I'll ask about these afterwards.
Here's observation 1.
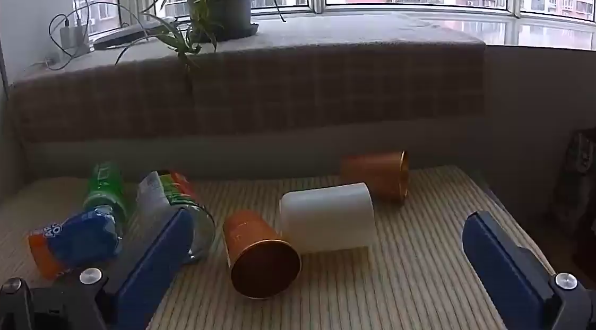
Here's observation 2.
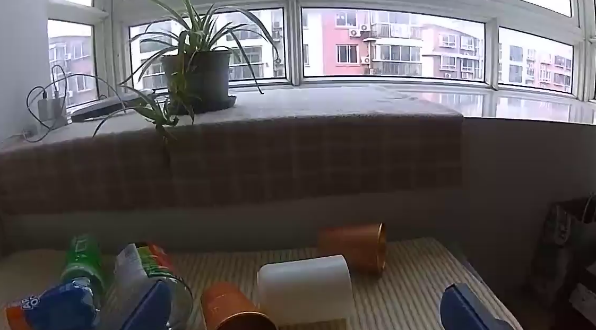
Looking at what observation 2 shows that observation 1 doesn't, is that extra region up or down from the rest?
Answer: Up.
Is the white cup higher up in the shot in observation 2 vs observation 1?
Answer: No.
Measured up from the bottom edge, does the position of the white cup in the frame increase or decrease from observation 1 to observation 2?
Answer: Decrease.
